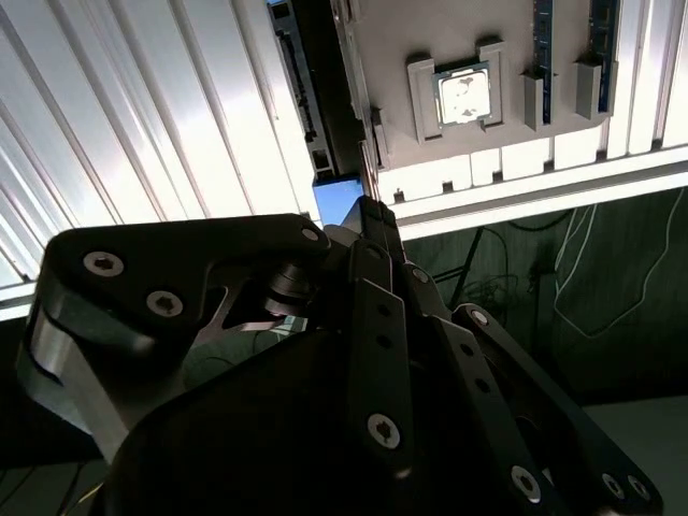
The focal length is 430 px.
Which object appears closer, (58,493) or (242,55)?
(242,55)

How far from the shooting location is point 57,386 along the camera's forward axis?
0.081m

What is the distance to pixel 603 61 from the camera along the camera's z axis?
0.876ft

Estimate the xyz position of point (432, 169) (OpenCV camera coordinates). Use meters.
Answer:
(0.072, -0.069, 0.338)

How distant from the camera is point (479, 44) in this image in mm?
280

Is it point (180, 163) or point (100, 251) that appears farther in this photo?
point (180, 163)

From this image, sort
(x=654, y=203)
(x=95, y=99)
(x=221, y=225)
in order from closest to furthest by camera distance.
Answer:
(x=221, y=225)
(x=95, y=99)
(x=654, y=203)

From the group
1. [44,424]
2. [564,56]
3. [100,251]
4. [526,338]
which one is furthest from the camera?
[44,424]

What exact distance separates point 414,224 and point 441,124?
0.301ft

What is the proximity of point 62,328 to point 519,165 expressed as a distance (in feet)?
1.097

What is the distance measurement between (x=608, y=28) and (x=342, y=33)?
20.0 cm

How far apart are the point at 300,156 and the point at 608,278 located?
1.444m

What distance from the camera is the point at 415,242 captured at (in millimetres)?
1341

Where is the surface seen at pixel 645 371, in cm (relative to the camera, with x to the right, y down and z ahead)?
(118.9, 45.3, 165.1)

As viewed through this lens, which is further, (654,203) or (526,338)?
(526,338)

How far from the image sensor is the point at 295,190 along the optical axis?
1.148 ft

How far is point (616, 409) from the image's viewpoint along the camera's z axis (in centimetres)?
171.0

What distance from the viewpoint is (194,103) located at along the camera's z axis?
0.313 m

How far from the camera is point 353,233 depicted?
0.142 metres

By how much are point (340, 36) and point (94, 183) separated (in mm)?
285

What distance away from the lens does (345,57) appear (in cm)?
15.7

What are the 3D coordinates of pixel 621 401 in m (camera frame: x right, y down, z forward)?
(1.153, 0.601, 1.737)

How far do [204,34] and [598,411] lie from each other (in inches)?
78.40
